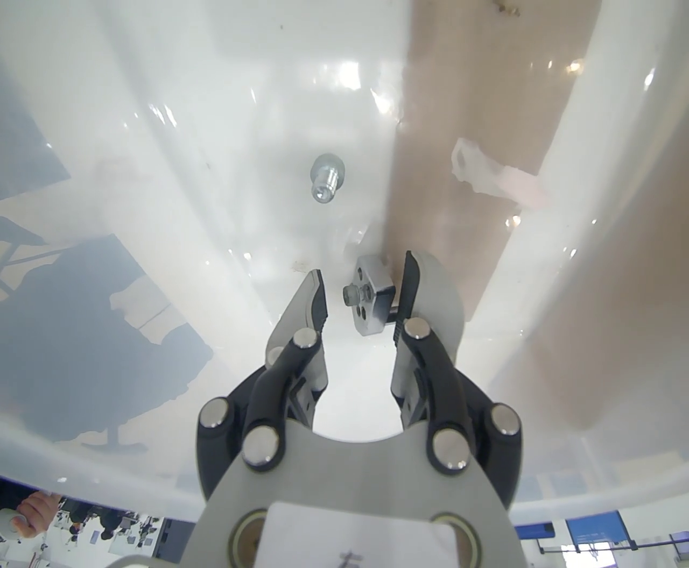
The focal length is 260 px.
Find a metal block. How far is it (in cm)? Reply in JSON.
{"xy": [369, 298], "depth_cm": 11.4}
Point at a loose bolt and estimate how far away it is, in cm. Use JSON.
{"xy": [325, 182], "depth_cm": 8.7}
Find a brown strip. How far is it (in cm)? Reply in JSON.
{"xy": [447, 108], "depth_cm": 8.6}
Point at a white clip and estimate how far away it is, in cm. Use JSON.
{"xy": [495, 180], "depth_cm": 10.3}
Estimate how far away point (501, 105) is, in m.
0.085
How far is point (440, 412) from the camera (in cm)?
6.4
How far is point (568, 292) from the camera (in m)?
0.141
